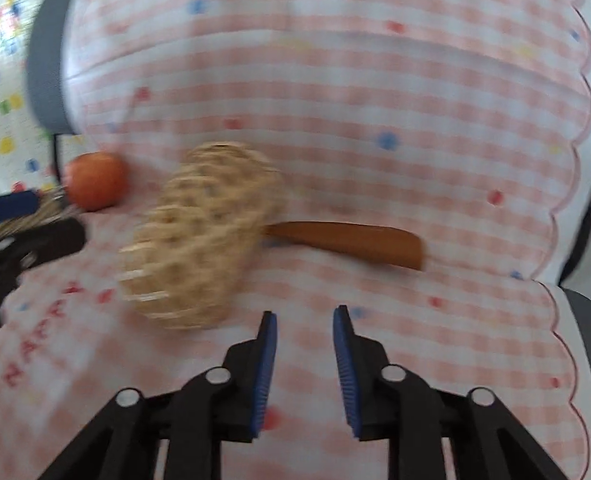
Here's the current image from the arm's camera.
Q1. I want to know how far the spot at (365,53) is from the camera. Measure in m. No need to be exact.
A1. 0.18

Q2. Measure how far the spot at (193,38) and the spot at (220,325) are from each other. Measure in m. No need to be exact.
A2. 0.22

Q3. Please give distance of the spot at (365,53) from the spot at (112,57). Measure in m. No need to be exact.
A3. 0.24

